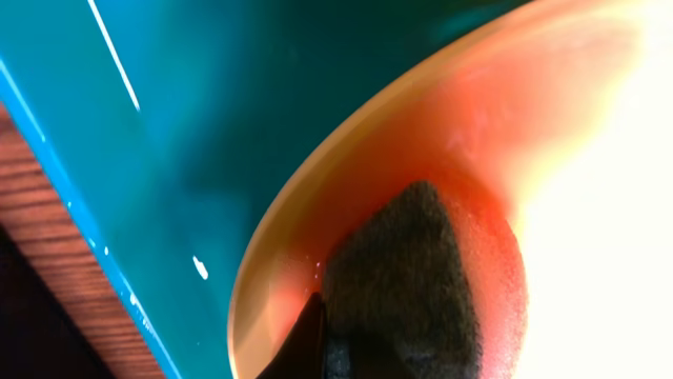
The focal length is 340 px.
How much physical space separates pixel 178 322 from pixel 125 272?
23 millimetres

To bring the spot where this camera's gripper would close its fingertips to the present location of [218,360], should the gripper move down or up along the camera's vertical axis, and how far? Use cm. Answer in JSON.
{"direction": "down", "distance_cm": 2.5}

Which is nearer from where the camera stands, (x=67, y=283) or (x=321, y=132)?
(x=321, y=132)

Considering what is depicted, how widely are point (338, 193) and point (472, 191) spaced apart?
3.2cm

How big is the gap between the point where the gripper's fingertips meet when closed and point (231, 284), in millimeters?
31

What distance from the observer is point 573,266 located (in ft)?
0.297

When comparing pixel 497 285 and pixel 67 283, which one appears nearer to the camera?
pixel 497 285

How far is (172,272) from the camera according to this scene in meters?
0.100

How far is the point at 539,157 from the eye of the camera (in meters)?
0.076

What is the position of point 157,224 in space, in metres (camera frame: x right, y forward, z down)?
(-0.049, 0.092, 0.009)

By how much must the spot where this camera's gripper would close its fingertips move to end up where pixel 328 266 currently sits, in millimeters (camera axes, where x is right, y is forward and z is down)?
(-1, -8, -14)

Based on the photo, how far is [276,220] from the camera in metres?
0.088

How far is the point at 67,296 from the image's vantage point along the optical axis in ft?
0.352

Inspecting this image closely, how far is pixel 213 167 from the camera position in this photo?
0.274 ft

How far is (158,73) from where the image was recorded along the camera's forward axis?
73 mm

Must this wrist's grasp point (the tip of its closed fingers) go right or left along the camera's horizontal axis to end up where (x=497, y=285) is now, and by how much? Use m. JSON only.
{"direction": "right", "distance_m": 0.040}

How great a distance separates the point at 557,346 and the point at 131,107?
5.38 inches

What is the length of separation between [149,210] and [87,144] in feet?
0.069

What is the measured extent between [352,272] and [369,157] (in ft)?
0.089

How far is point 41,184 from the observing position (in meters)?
0.088

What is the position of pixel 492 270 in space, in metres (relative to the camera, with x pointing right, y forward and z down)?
(0.037, 0.082, 0.019)

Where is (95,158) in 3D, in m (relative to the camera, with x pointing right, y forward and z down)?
(-0.060, 0.084, -0.008)

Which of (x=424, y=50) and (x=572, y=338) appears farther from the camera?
(x=572, y=338)

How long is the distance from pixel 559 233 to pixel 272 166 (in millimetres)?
73

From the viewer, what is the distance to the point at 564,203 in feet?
0.264
